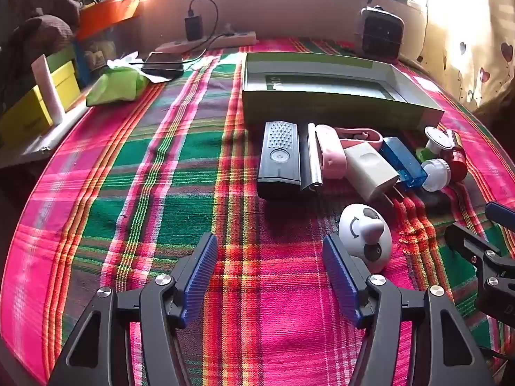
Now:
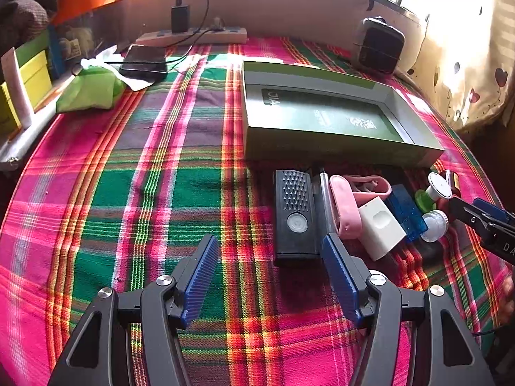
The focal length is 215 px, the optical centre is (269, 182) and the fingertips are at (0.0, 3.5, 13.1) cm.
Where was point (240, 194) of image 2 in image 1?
[237, 147]
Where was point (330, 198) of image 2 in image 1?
[315, 141]
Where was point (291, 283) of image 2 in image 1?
[276, 216]
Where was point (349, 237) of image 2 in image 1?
[335, 176]
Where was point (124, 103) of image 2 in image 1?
[146, 95]
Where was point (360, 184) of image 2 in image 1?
[350, 135]
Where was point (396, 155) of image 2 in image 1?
[391, 115]
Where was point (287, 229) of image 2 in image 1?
[270, 161]
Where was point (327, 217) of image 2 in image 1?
[312, 157]
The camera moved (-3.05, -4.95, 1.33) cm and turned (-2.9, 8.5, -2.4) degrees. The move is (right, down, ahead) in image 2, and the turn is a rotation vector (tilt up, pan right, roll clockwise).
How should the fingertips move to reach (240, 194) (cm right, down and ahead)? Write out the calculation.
In image 1: (237, 147)
Lens distortion: small
Corrected for the turn = (237, 147) rotated by (2.9, -8.5, 2.4) degrees = (205, 132)
Parallax in y = 132 - 194 = -62 px
Pixels from centre = 132 - 182 = -50 px
Depth = (focal length * move down - pixels from centre * move ahead) / parallax = (215 * (-4.95) - (-50) * 1.33) / (-62) = (-1064.25 - (-66.5)) / (-62) = -997.75 / (-62) = 16.1 cm
Right of the camera = (x - centre x) * depth / focal length = (240 - 269) * 16.1 / 215 = -2.2 cm
Down from the camera = (y - centre y) * depth / focal length = (194 - 182) * 16.1 / 215 = 0.9 cm
Offset = (right, down, depth) - fingertips = (-2.2, 0.9, 16.1) - (0.0, 3.5, 13.1) = (-2.2, -2.6, 3.0) cm
Between the fingers? no
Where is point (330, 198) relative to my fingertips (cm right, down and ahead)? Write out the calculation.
In image 1: (315, 141)
Lens distortion: small
Corrected for the turn = (315, 141) rotated by (2.9, -8.5, 2.4) degrees = (285, 132)
Parallax in y = 132 - 198 = -66 px
Pixels from centre = 132 - 182 = -50 px
Depth = (focal length * move down - pixels from centre * move ahead) / parallax = (215 * (-4.95) - (-50) * 1.33) / (-66) = (-1064.25 - (-66.5)) / (-66) = -997.75 / (-66) = 15.1 cm
Right of the camera = (x - centre x) * depth / focal length = (330 - 269) * 15.1 / 215 = 4.3 cm
Down from the camera = (y - centre y) * depth / focal length = (198 - 182) * 15.1 / 215 = 1.1 cm
Offset = (right, down, depth) - fingertips = (4.3, 1.1, 15.1) - (0.0, 3.5, 13.1) = (4.3, -2.4, 2.0) cm
Between the fingers? no
